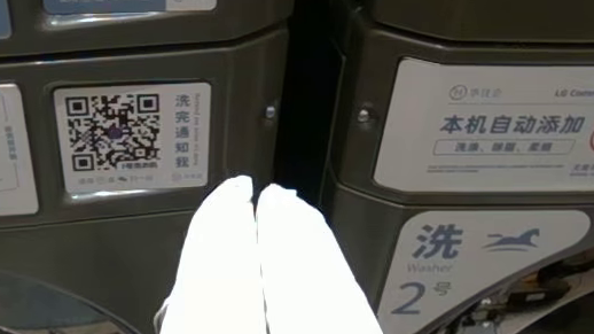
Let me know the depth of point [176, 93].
Approximately 489 mm
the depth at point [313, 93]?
Approximately 590 mm
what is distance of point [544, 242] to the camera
Approximately 635 mm
